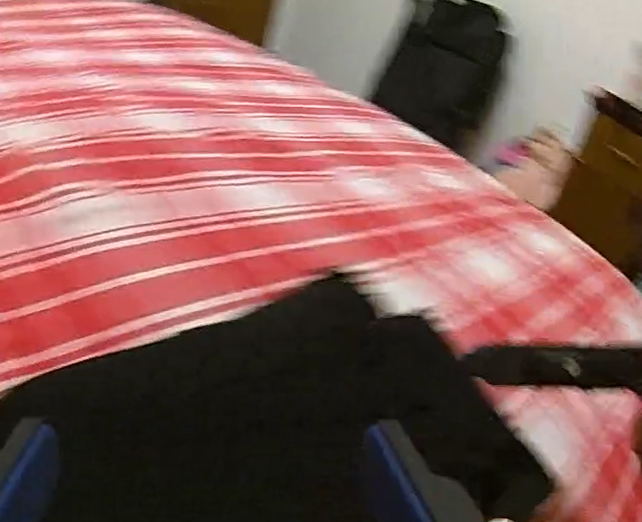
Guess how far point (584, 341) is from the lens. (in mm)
Somewhere near 496mm.
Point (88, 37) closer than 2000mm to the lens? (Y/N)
Y
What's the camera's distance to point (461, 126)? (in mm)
2161mm or so.
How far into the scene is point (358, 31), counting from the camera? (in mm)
Roughly 2613mm.
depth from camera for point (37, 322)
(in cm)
Estimated at 27.9cm.
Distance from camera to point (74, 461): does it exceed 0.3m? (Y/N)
N
